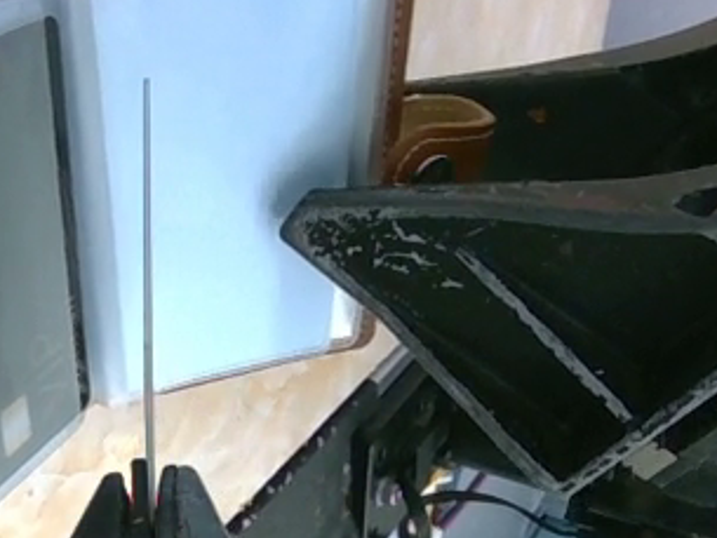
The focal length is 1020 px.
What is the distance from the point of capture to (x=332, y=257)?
218 mm

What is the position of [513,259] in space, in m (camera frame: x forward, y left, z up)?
(0.208, -0.029, 0.001)

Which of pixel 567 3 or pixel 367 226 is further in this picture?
pixel 567 3

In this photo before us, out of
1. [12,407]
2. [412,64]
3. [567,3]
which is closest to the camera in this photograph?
[12,407]

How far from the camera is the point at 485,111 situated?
245 mm

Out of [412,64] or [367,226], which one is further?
[412,64]

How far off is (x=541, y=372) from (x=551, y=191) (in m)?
0.038

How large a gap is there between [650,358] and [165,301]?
9.8 cm

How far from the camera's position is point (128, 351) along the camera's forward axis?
0.720 feet

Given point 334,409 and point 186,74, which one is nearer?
point 186,74

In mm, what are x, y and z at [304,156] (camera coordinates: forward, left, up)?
(217, 12, 23)

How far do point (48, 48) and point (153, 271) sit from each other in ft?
0.176

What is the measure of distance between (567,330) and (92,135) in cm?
10.1

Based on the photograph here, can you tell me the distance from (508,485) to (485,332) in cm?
47.0

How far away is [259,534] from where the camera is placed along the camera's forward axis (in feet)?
1.148

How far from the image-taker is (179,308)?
22.1 cm

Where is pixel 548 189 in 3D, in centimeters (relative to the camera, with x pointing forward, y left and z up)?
(20.3, -3.4, 1.5)

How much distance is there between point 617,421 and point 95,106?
120 millimetres

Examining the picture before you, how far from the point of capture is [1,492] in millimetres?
192

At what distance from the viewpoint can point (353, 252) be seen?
0.215m

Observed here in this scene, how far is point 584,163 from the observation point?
250mm

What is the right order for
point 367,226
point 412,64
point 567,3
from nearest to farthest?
point 367,226 < point 412,64 < point 567,3

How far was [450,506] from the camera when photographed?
56.9cm
